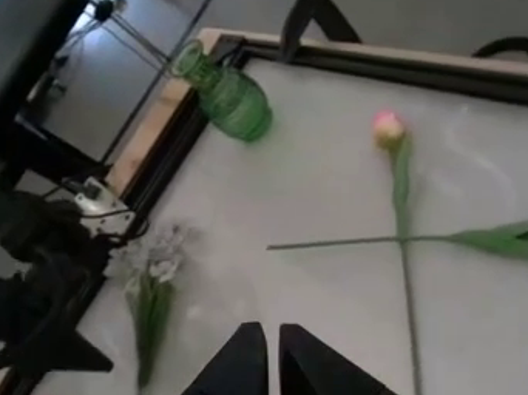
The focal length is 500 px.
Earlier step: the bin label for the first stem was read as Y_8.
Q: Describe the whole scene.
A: A robot's wrist camera looks down at a pale table with a dark and wooden edge. Long-stemmed flowers and a glass vase are spread out on the surface. Dark gripper fingers show at the bottom, and other black equipment is on the left.
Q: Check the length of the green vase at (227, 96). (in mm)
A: approximately 138 mm
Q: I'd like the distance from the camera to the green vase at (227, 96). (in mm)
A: approximately 587 mm
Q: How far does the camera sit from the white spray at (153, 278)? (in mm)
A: approximately 661 mm
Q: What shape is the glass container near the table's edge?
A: Rounded body with a narrower neck
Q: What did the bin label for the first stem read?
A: Y_8
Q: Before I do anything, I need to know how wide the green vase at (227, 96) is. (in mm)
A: approximately 67 mm
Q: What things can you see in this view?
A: A glass vase, a bunch of pale flowers, a pink flower on a long stem, another green stem, a pale tabletop and dark robot parts.
